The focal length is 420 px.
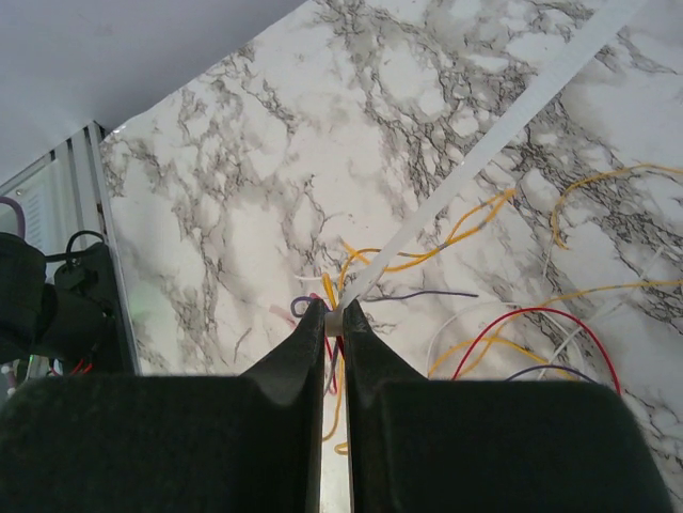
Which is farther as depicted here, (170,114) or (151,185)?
(170,114)

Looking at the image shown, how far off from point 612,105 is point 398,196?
0.593 ft

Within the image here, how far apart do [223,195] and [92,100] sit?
0.278 m

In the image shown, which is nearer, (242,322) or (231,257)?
(242,322)

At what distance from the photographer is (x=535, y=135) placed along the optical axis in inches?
13.33

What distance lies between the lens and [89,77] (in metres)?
0.521

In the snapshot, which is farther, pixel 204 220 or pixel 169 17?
pixel 169 17

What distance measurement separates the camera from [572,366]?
0.267m

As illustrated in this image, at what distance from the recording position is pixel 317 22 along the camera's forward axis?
0.488 meters

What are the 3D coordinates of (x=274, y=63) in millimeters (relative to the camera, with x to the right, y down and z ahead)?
(-80, -226, 485)

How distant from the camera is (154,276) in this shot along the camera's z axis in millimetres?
418

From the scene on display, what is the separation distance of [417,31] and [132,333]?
41.3 cm

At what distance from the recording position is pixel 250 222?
1.321 ft

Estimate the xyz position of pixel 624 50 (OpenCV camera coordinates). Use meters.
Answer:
(0.232, -0.171, 0.341)

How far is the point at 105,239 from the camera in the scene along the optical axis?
46.2cm

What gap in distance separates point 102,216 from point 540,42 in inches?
19.31

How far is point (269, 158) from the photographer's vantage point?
427 mm
